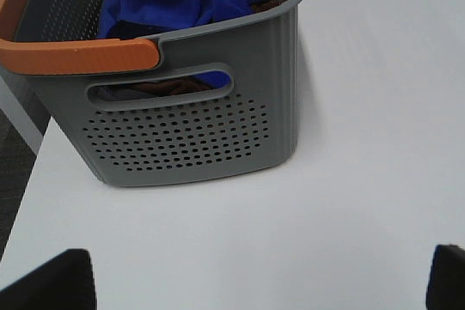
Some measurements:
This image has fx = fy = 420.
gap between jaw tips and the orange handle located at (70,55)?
10.3 in.
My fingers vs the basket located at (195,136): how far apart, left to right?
2.3 in left.
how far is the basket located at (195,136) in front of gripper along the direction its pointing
11.3 in.
